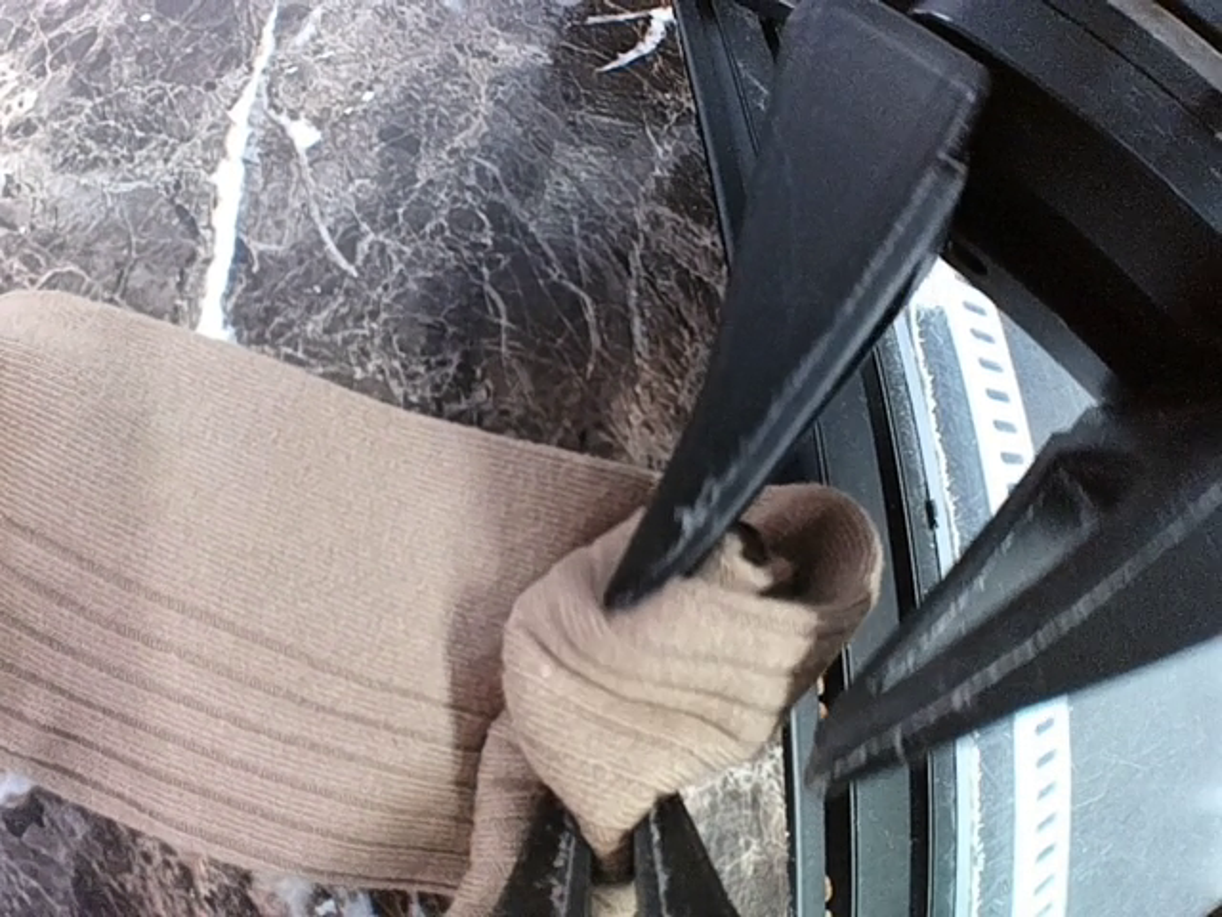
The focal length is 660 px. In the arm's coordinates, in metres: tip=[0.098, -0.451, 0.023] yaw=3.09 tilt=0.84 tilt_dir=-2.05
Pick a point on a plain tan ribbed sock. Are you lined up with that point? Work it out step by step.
Plain tan ribbed sock: at (264, 568)
Spot straight below the gripper: (582, 798)
Offset right in the picture ≈ -0.054 m
Offset up in the picture ≈ 0.036 m
Picture right, in the arm's axes = (cos(yaw), sin(yaw)) = (cos(3.09), sin(3.09)) = (-0.999, 0.052)
Picture up, in the arm's axes = (-sin(yaw), cos(yaw)) = (-0.052, -0.999)
Move = offset right × picture right + offset up × picture up = -0.054 × (-0.999, 0.052) + 0.036 × (-0.052, -0.999) = (0.052, -0.039) m
Target = tip + move = (0.098, -0.451) + (0.052, -0.039) = (0.150, -0.490) m
Distance to move = √(0.052² + (-0.039)²) = 0.065 m
Lined up (within 0.02 m)? 0.065 ≥ 0.02, so no
